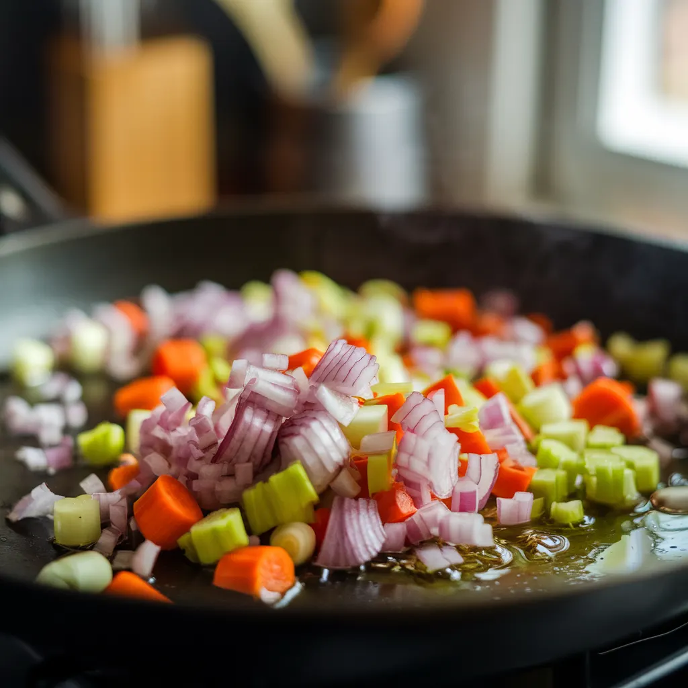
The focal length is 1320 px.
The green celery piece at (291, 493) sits 36.6 centimeters from the camera.
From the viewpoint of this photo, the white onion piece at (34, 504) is 39.9 centimeters away.
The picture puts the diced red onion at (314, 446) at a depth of 36.9 centimeters.
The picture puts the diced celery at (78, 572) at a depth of 35.2 centimeters.
